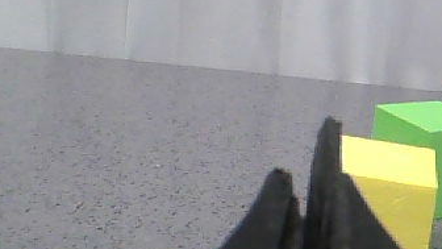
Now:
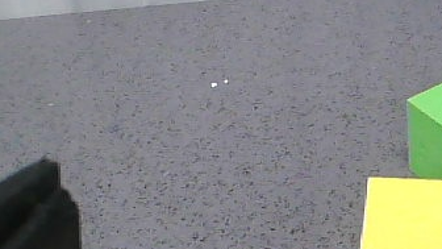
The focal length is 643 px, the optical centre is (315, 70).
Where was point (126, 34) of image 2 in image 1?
[103, 71]
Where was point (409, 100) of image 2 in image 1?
[378, 105]
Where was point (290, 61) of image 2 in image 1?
[259, 109]
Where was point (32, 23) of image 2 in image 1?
[10, 51]
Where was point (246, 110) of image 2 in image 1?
[211, 129]
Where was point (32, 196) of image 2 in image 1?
on the gripper
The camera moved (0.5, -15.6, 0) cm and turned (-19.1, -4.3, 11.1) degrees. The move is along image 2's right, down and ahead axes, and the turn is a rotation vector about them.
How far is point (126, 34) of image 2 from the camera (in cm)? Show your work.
Match in image 1: (103, 71)
Lens distortion: small
Corrected for the turn = (103, 71) rotated by (19.1, 4.3, -11.1) degrees = (130, -109)
Disparity in y = -109 − 34 = -143 px
Pixels from centre = -109 − 70 = -179 px
Depth = (focal length × move down − pixels from centre × move ahead) / disparity = (643 × (-15.6) − (-179) × 0) / (-143) = (-10030.8 − 0) / (-143) = -10030.8 / (-143) = 70.1 cm
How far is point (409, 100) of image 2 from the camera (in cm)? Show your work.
Match in image 1: (378, 105)
Lens distortion: small
Corrected for the turn = (378, 105) rotated by (19.1, 4.3, -11.1) degrees = (415, -132)
Disparity in y = -132 − 100 = -232 px
Pixels from centre = -132 − 70 = -202 px
Depth = (focal length × move down − pixels from centre × move ahead) / disparity = (643 × (-15.6) − (-202) × 0) / (-232) = (-10030.8 − 0) / (-232) = -10030.8 / (-232) = 43.2 cm
